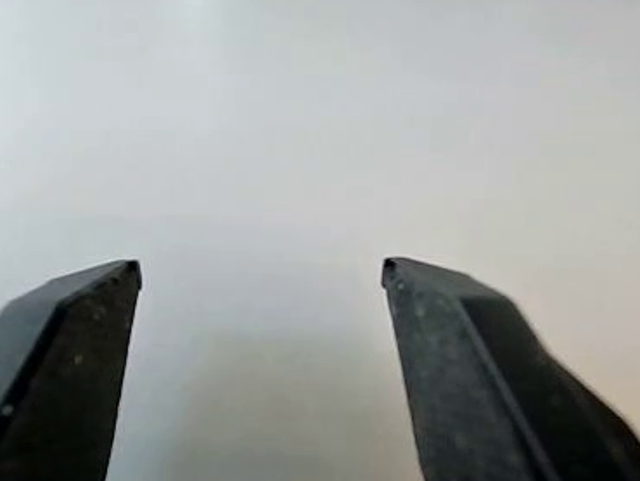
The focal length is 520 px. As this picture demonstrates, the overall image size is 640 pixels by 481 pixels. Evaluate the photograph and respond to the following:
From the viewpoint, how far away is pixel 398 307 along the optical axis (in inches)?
3.83

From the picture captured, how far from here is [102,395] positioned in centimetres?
8.1

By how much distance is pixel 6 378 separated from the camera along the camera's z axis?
0.058m

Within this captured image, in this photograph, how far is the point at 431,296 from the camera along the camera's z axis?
81mm

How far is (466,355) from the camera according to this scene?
6.9cm

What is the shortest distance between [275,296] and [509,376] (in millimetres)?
61

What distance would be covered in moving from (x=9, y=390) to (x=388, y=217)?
0.102 meters

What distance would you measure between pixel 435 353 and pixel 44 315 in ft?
0.182

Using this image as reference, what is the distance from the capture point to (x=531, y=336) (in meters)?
0.069

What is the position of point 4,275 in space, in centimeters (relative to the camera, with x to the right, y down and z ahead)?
(-6.9, 0.8, 11.0)

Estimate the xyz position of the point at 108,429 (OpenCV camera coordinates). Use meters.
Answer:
(-0.034, 0.030, 0.082)

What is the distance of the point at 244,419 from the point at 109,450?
23 millimetres

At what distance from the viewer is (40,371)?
6.2 centimetres

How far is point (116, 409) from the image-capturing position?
0.283 ft

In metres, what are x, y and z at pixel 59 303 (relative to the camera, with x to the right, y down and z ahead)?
(-0.036, 0.009, 0.071)

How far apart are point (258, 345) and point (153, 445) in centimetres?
2.7

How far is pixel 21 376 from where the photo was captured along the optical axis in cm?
5.9

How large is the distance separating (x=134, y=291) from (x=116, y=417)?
0.081 feet
